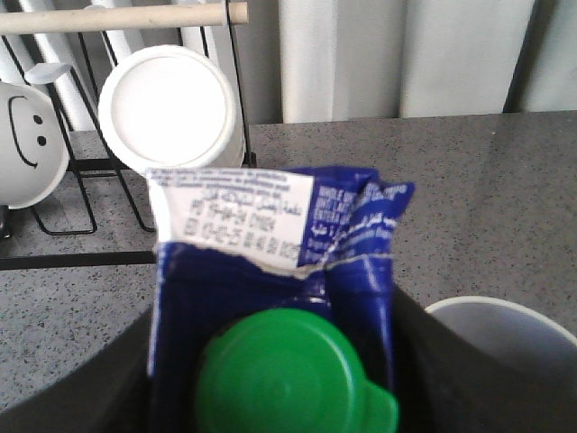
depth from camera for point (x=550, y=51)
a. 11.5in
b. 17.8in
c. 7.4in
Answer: b. 17.8in
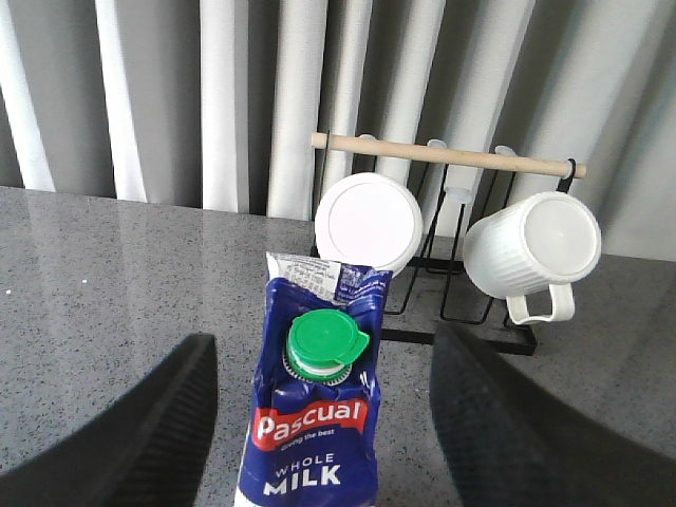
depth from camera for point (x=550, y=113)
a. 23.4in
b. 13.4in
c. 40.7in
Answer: a. 23.4in
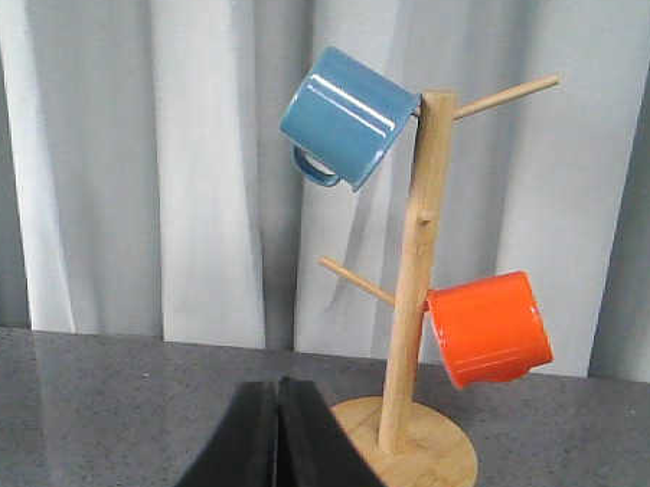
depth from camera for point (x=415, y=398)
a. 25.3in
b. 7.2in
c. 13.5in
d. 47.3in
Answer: a. 25.3in
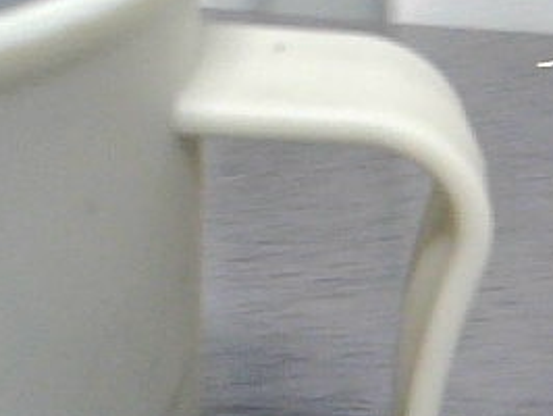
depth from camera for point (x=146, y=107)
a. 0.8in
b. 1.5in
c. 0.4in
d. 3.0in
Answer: d. 3.0in
